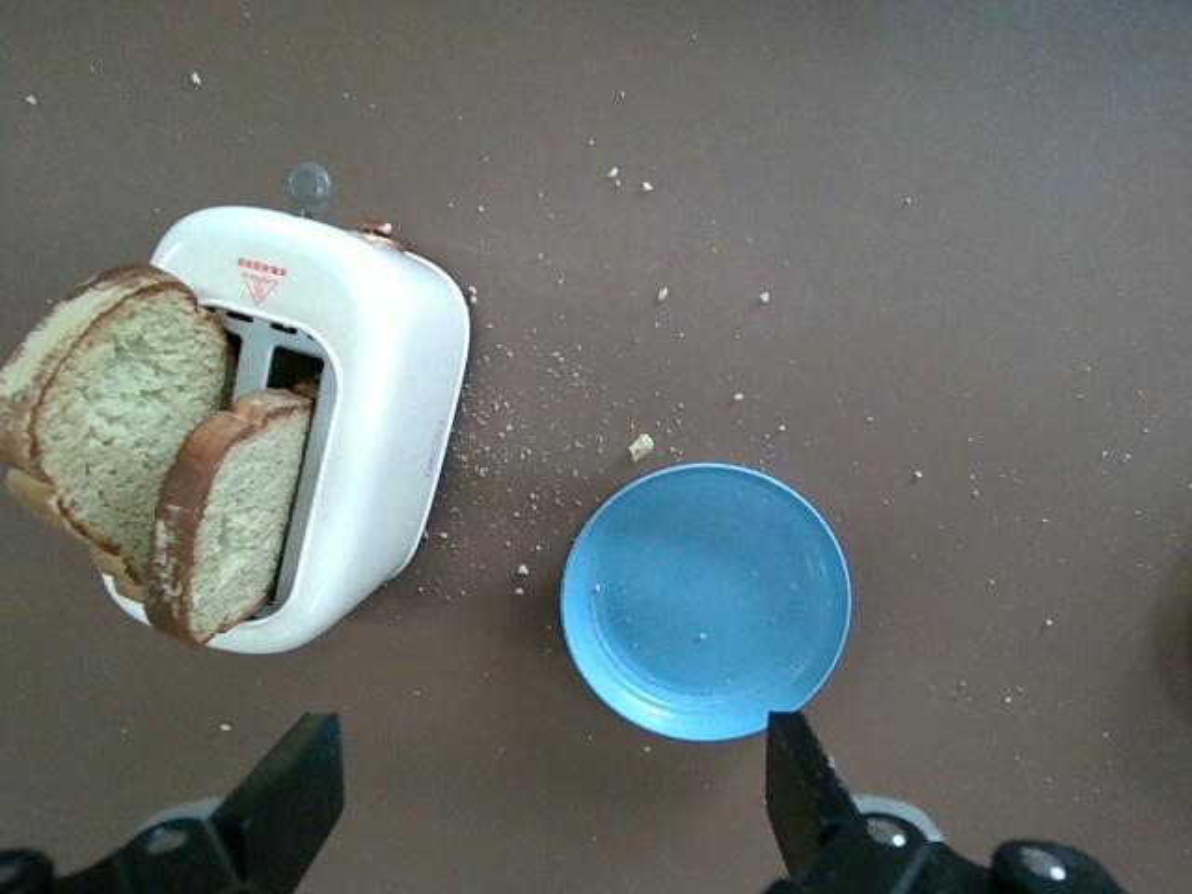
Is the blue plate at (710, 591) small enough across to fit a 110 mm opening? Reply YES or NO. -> NO.
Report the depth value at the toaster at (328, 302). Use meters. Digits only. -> 0.334
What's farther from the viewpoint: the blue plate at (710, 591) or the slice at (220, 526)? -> blue plate
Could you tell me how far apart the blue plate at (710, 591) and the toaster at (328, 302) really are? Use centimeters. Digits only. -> 31.4
